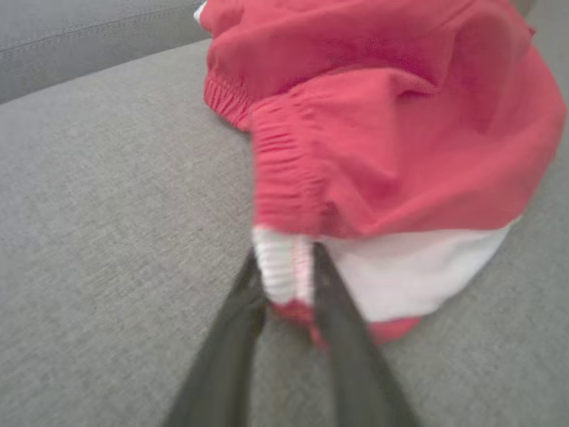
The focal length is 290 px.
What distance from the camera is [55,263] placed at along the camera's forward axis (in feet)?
0.356

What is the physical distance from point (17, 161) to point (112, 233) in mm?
75

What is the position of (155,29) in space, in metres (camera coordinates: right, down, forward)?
(-0.167, -0.238, 0.379)

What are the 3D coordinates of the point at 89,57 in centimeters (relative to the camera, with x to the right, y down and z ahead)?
(-22.9, -18.3, 34.1)

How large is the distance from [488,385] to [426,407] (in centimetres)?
2.9

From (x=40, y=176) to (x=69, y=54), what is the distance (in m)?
0.283

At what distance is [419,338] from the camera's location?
0.108 m

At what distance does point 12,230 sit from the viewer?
0.116 m

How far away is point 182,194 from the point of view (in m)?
0.134

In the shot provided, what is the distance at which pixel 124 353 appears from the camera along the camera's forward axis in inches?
3.63

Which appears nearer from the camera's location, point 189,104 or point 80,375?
point 80,375

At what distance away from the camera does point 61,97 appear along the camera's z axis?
0.589 feet

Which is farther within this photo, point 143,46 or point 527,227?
point 143,46

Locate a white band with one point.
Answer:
(287, 273)

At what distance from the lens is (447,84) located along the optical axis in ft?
0.455

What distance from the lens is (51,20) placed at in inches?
12.50

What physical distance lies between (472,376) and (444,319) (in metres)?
0.022

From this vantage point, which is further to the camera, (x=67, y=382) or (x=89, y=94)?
(x=89, y=94)
